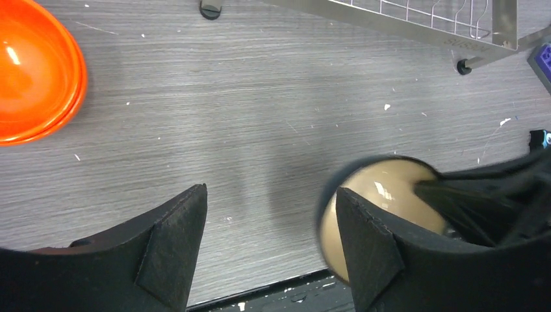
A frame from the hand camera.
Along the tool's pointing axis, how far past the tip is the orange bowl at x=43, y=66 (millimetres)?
119 mm
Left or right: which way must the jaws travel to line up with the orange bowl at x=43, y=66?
left
